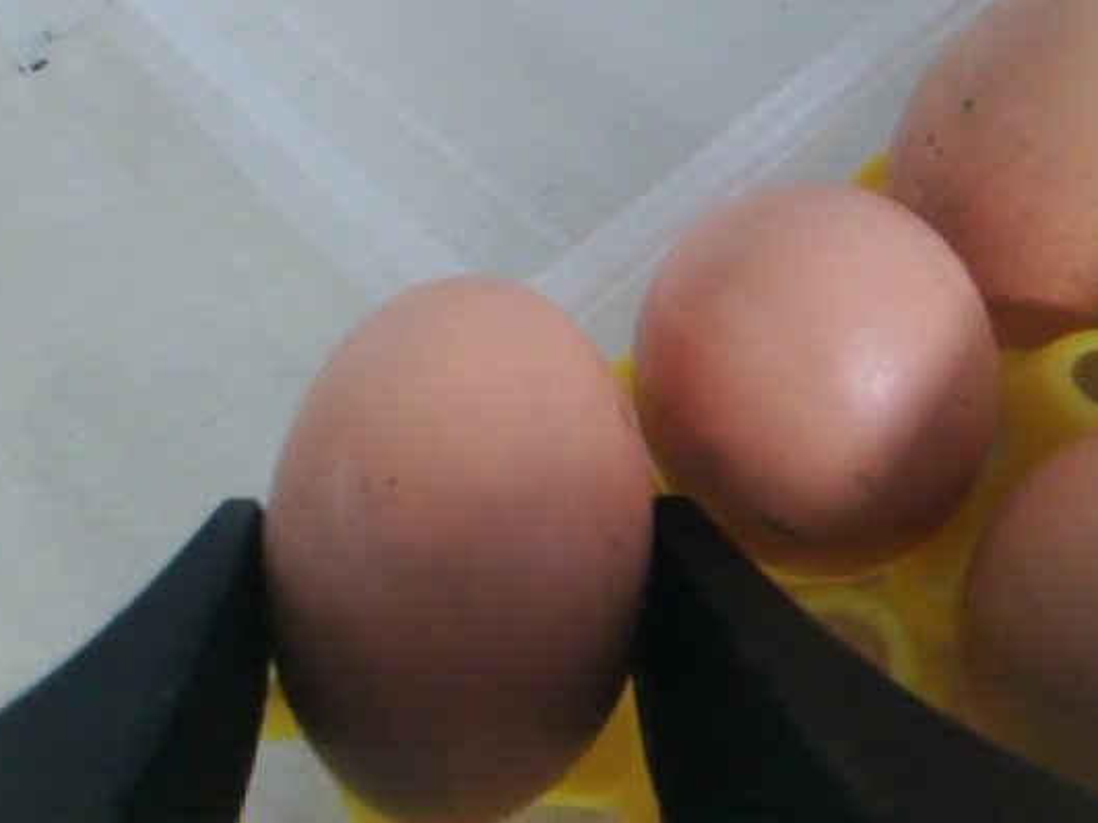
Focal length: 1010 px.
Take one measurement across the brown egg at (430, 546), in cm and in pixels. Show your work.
Real span ~ 3.7 cm
Endpoints: (269, 515), (642, 589)
Apparent span = sqrt((642 - 269)**2 + (589 - 515)**2) = 380 px
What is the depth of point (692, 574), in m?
0.100
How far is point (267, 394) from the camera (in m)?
0.210
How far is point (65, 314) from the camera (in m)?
0.235
